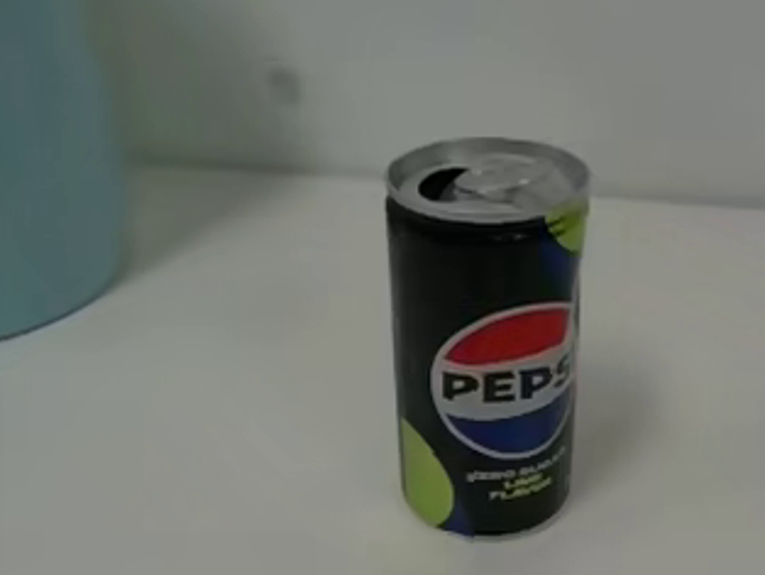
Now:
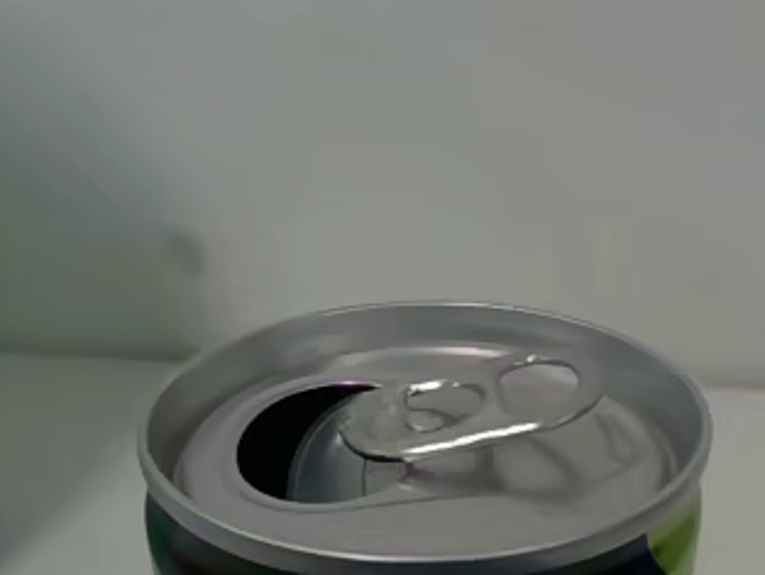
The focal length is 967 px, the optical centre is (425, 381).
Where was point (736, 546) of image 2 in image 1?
[666, 285]
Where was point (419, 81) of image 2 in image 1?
out of view
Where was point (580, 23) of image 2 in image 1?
out of view
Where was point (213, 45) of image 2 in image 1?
out of view
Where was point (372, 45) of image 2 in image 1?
out of view
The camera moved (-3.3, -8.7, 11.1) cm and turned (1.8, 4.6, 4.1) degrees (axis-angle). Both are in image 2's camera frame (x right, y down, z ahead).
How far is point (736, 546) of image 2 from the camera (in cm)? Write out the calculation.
Same point in image 1: (666, 285)
Lens distortion: small
With the camera's turn undone = (666, 285) rotated by (-1.8, -4.6, -4.1) degrees = (578, 303)
Parallax in y = 303 − 546 = -243 px
Pixels from centre = 303 − 381 = -78 px
Depth = (focal length × move down − pixels from centre × move ahead) / parallax = (967 × (-8.7) − (-78) × 11.1) / (-243) = (-8412.9 − (-865.8)) / (-243) = -7547.1 / (-243) = 31.1 cm
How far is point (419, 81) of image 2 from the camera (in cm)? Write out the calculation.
Same point in image 1: out of view, so can't triangulate
Estimated depth ≈ 33.2 cm
